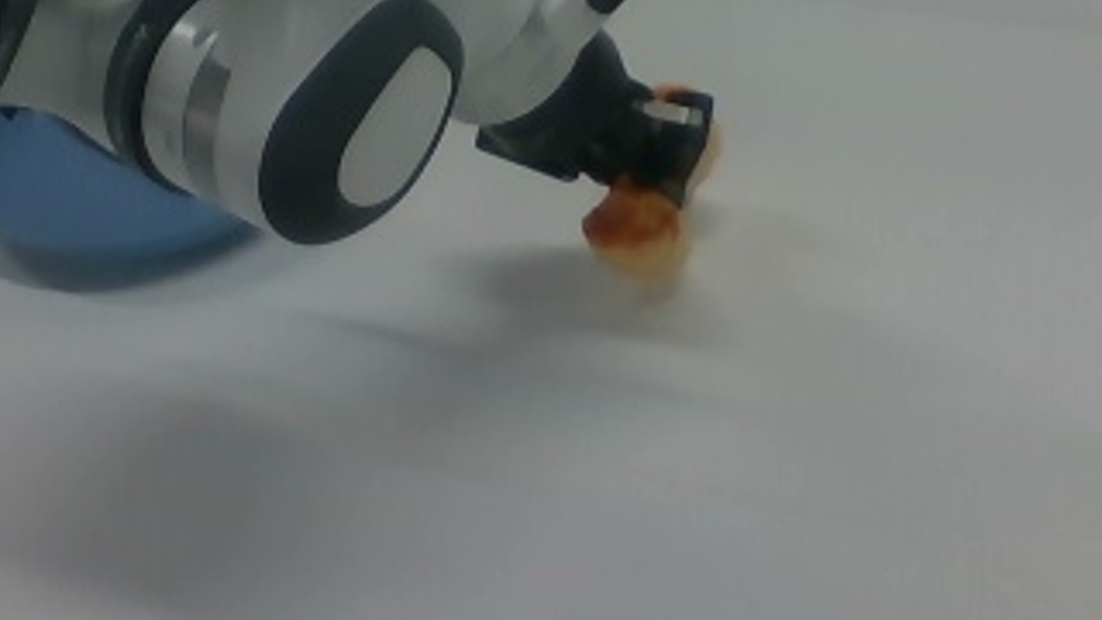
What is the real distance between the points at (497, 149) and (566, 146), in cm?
8.9
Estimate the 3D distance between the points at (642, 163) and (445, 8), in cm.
21.6
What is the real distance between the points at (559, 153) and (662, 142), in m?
0.092
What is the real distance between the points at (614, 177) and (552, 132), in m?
0.121
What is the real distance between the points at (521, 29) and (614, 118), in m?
0.113
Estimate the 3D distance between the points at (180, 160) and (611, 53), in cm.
22.8
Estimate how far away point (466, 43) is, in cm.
88.9
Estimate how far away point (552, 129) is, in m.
0.966
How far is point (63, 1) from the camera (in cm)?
86.5
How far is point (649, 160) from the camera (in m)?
1.059
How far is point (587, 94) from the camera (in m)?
0.964
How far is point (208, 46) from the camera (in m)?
0.852
